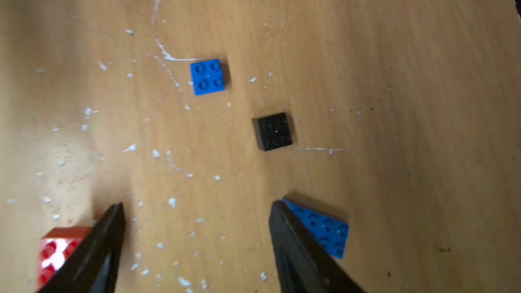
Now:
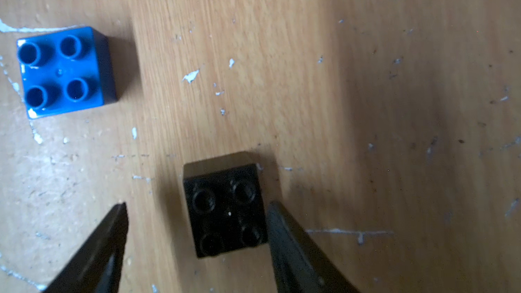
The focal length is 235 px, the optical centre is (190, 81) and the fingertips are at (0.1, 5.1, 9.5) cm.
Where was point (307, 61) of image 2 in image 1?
[302, 73]
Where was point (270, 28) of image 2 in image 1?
[286, 58]
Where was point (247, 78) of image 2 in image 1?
[277, 80]
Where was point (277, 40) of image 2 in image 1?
[289, 64]
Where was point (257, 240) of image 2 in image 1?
[287, 143]
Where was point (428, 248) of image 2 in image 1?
[360, 156]
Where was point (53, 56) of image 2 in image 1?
[205, 70]
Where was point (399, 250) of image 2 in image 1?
[348, 158]
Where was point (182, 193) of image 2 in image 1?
[250, 131]
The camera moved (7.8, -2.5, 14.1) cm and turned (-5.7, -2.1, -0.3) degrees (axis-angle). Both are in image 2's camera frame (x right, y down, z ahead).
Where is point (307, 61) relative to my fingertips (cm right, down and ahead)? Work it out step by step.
Match in image 1: (302, 73)
Lens distortion: small, but non-square pixels can throw off triangulation
Depth by eye: about 11.6 cm
Right of the camera = (x - centre x) * depth / focal length = (307 - 190) * 11.6 / 235 = 5.8 cm
Down from the camera = (y - centre y) * depth / focal length = (61 - 81) * 11.6 / 235 = -1.0 cm
Offset = (right, down, depth) - fingertips = (5.8, -1.0, 11.6) - (0.1, 5.1, 9.5) = (5.7, -6.1, 2.1) cm
Is that point where the fingertips would close? no
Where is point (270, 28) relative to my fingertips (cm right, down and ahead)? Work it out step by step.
Match in image 1: (286, 58)
Lens distortion: small
Without the rotation = (286, 58) rotated by (5.7, 2.1, 0.3) degrees = (298, 34)
Parallax in x = 298 - 270 = 28 px
Pixels from centre = 298 - 190 = 108 px
Depth = (focal length * move right - pixels from centre * move ahead) / parallax = (235 * 7.8 - 108 * 14.1) / 28 = (1833 - 1522.8) / 28 = 310.2 / 28 = 11.1 cm
Right of the camera = (x - centre x) * depth / focal length = (270 - 190) * 11.1 / 235 = 3.8 cm
Down from the camera = (y - centre y) * depth / focal length = (28 - 81) * 11.1 / 235 = -2.5 cm
Offset = (right, down, depth) - fingertips = (3.8, -2.5, 11.1) - (0.1, 5.1, 9.5) = (3.7, -7.6, 1.6) cm
Is that point where the fingertips would close? no
